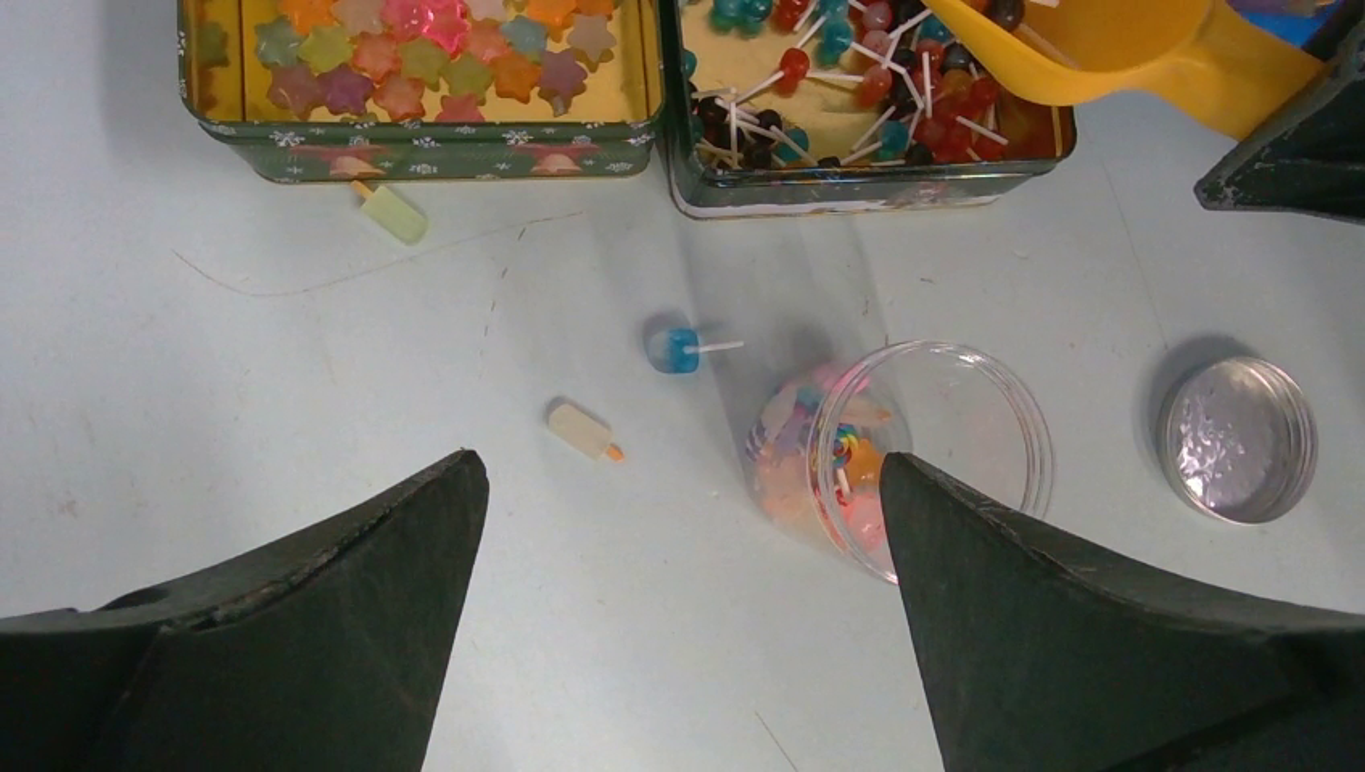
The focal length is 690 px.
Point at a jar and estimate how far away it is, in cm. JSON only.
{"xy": [926, 401], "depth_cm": 33.3}
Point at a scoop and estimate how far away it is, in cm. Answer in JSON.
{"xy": [1177, 49], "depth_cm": 20.7}
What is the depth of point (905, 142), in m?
0.328
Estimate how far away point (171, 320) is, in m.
0.278
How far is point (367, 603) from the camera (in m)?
0.095
